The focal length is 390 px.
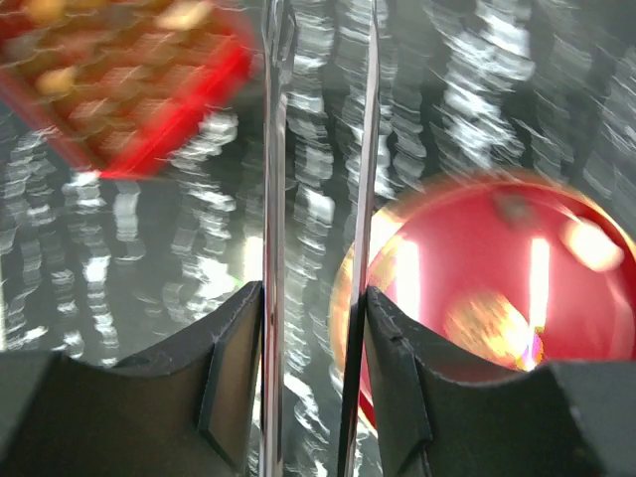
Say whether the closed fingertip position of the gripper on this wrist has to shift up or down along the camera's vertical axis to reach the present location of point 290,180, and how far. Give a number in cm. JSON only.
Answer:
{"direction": "up", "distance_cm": 8.0}

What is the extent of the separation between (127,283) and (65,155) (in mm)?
144

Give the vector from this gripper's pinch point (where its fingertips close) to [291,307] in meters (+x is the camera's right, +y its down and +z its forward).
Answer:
(-0.026, 0.047, 0.247)

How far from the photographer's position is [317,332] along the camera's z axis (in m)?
0.398

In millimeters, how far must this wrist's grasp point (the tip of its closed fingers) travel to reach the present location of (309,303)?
250

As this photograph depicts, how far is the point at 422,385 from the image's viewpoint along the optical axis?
68 mm

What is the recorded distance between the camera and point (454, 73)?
1.211ft

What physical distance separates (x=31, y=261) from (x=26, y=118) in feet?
0.479

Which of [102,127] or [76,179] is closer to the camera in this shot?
[102,127]

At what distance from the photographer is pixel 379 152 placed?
37.8 cm

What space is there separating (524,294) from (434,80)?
22.7cm

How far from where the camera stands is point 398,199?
38.2 cm

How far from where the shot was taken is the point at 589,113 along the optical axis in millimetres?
369

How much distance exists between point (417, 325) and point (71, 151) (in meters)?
0.350

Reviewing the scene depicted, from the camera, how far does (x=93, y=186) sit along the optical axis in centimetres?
39.1

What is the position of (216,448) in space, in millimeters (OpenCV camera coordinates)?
(-22, 44, 81)

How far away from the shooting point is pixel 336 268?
39.1cm

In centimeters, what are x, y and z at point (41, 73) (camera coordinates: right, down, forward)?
(-24.8, -15.1, 34.2)

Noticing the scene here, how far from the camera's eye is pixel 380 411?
112mm

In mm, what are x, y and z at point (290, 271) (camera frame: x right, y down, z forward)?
(-29, 30, 392)

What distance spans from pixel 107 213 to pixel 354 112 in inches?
10.57

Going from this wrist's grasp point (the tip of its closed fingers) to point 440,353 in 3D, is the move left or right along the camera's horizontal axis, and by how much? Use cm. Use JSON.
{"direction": "right", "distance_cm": 2.8}

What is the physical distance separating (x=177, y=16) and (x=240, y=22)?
0.059 meters

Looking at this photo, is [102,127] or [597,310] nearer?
[102,127]

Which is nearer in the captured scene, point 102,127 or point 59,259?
point 102,127
